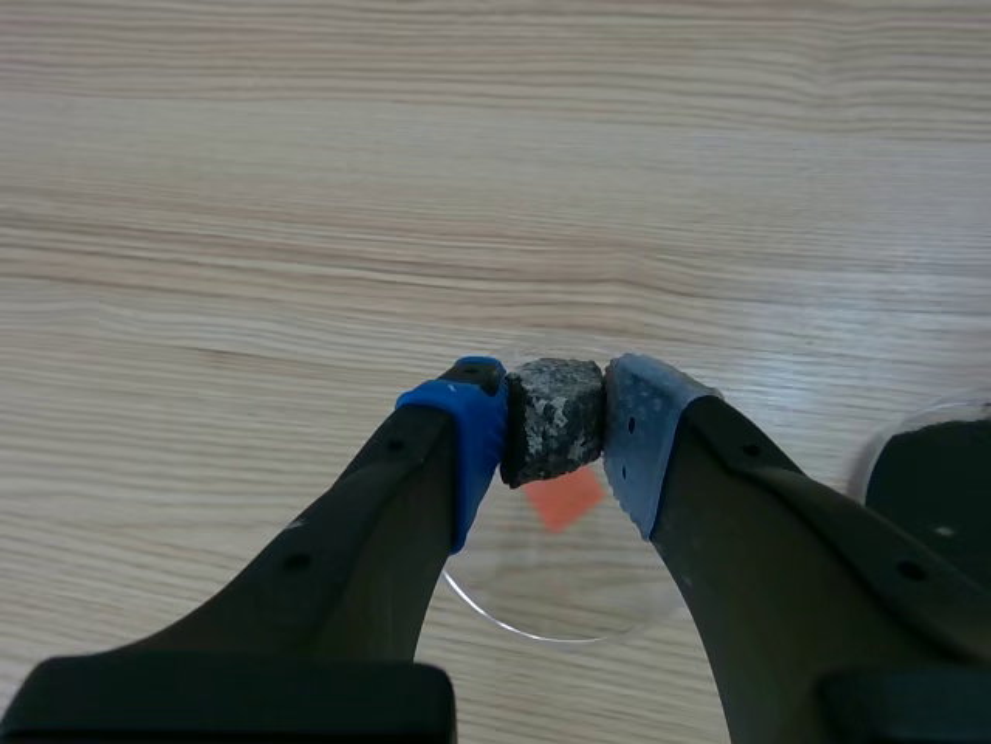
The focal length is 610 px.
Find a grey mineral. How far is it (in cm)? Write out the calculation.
Pixel: (555, 423)
Edges: (550, 478), (558, 358)
Size in the image = √((558 − 550)² + (478 − 358)²) = 120 px
True size ≈ 2.9 cm
Distance = focal length × true size ÷ size in the image = 610 × 2.9 ÷ 120 = 14.7 cm
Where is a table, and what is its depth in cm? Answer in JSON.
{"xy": [310, 186], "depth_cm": 24.2}
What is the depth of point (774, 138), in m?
0.229
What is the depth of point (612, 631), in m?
0.179
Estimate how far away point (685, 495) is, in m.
0.113
